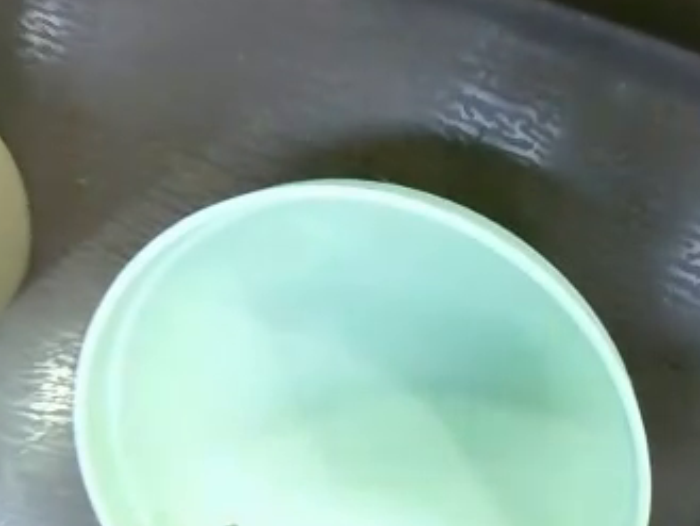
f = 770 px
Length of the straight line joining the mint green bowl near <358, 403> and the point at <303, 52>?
Around 84 millimetres.
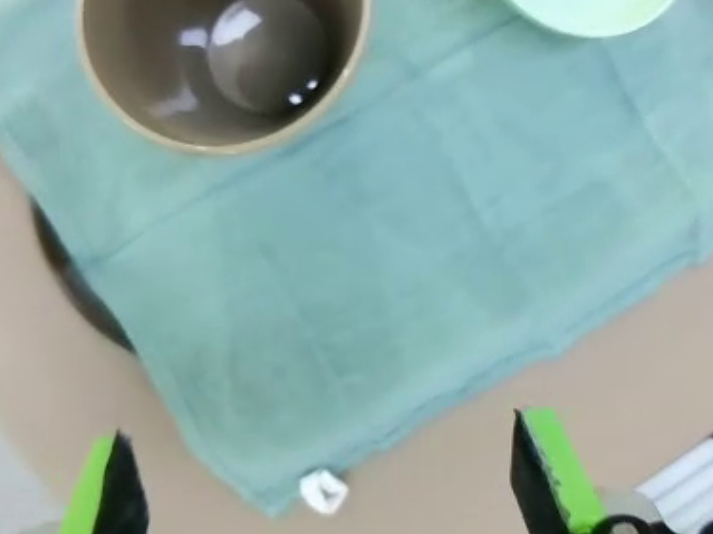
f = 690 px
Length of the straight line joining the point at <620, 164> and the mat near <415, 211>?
Around 117 millimetres.
